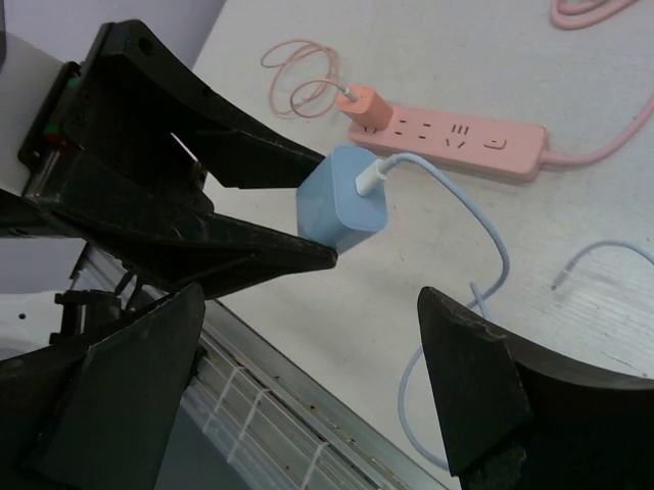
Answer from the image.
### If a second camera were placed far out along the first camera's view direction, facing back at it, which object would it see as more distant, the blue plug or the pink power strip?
The blue plug.

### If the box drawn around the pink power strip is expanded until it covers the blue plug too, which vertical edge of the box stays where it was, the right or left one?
Right.

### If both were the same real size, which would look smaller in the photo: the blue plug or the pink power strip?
The pink power strip.

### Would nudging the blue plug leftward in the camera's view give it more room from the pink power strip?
Yes.

